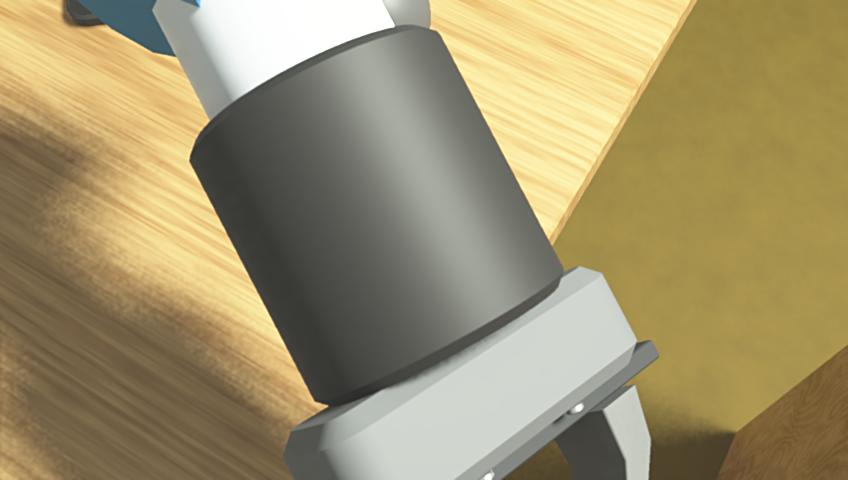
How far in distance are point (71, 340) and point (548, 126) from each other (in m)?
0.231

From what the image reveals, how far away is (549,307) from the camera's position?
0.742 ft

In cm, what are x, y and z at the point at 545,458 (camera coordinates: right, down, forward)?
(14.8, 26.5, 105.9)

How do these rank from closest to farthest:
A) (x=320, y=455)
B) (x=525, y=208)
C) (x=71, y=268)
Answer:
(x=320, y=455) → (x=525, y=208) → (x=71, y=268)

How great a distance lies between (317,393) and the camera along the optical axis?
0.698ft

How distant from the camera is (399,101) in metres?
0.198

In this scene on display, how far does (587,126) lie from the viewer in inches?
16.15

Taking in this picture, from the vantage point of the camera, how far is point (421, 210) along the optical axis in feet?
0.640

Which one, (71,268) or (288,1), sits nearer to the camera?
(288,1)

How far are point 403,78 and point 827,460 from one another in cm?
61.7

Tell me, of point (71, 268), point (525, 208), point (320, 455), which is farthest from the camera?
point (71, 268)

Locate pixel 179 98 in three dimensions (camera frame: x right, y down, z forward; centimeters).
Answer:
(-11.7, -6.8, 41.6)

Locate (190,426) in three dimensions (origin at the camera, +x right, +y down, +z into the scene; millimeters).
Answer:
(-92, 74, 345)

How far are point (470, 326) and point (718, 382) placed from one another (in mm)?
993

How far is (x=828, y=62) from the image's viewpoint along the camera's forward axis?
1335 mm

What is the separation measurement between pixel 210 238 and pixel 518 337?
8.00 inches

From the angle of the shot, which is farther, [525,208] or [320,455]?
[525,208]

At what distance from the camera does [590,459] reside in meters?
0.245

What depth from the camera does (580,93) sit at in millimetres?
419

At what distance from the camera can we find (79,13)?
429 millimetres

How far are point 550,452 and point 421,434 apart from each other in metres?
0.905
